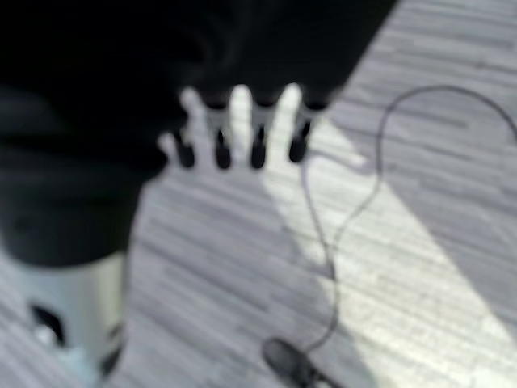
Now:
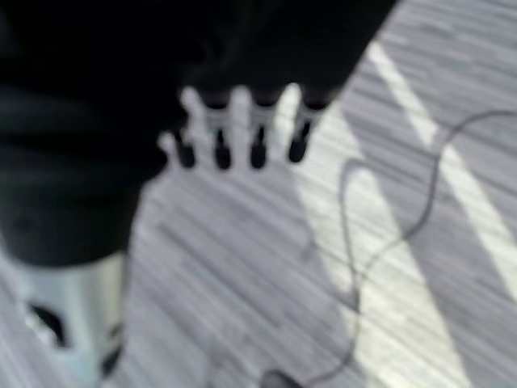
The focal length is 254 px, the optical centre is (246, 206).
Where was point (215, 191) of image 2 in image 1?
[186, 198]
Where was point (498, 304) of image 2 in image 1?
[454, 248]
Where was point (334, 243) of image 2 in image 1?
[304, 224]
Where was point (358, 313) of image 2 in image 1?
[335, 281]
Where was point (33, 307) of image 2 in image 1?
on the gripper
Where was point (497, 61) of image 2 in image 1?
[414, 47]
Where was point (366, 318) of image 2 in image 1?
[343, 284]
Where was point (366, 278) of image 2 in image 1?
[337, 249]
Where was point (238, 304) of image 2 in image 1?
[225, 297]
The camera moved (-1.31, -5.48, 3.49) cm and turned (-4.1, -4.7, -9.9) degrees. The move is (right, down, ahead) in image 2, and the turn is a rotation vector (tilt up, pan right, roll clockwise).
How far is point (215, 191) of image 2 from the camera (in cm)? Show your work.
Match in image 1: (186, 198)
Lens distortion: small
Without the rotation = (186, 198) rotated by (4.1, 4.7, 9.9) degrees = (211, 172)
Parallax in y = 172 - 191 = -19 px
Pixels from centre = 172 - 206 = -34 px
Depth = (focal length * move down - pixels from centre * move ahead) / parallax = (254 * (-5.48) - (-34) * 3.49) / (-19) = (-1391.92 - (-118.66)) / (-19) = -1273.26 / (-19) = 67.0 cm
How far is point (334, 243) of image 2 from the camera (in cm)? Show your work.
Match in image 1: (304, 224)
Lens distortion: small
Without the rotation = (304, 224) rotated by (4.1, 4.7, 9.9) degrees = (324, 218)
Parallax in y = 218 - 243 = -25 px
Pixels from centre = 218 - 206 = 12 px
Depth = (focal length * move down - pixels from centre * move ahead) / parallax = (254 * (-5.48) - 12 * 3.49) / (-25) = (-1391.92 - 41.88) / (-25) = -1433.8 / (-25) = 57.4 cm
